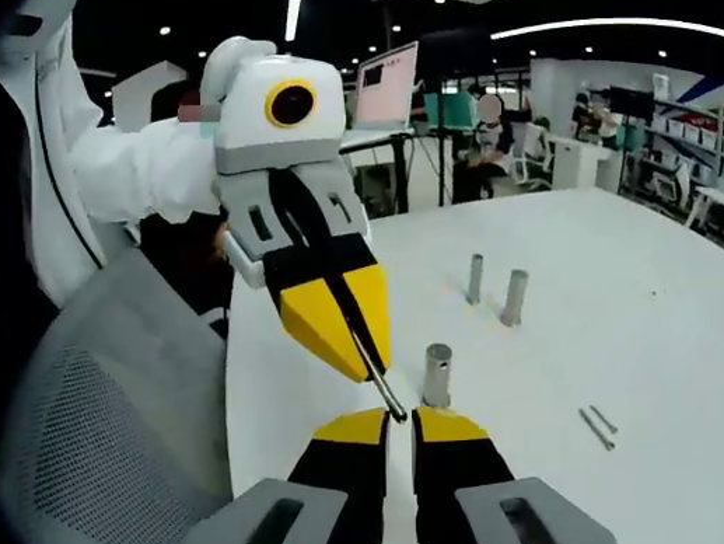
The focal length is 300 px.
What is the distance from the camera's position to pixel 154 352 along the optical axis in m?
0.228

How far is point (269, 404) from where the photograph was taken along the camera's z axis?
25.3cm

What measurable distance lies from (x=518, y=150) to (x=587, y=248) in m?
2.568

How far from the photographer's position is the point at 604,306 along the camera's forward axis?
0.299 m

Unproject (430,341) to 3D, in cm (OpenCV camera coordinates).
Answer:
(7.3, 7.4, 30.4)

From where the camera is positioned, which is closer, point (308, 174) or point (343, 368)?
point (343, 368)

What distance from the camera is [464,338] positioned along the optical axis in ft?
0.988

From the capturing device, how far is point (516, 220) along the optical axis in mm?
570

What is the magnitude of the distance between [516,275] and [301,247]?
9.32 inches

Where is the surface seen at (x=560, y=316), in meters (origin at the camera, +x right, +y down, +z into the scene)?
(0.243, 0.054, 0.303)

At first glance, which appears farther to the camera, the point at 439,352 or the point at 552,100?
the point at 552,100

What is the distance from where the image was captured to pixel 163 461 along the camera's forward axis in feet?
0.519

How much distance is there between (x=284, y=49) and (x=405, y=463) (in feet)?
17.879

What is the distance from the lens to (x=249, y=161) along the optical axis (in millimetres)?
148

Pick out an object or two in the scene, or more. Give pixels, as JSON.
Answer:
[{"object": "cotter pin", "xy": [392, 401]}, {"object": "mesh chair", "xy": [129, 397]}]

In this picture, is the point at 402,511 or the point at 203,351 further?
the point at 203,351

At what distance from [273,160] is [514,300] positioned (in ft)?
0.886

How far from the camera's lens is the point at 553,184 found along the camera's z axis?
277.8 centimetres
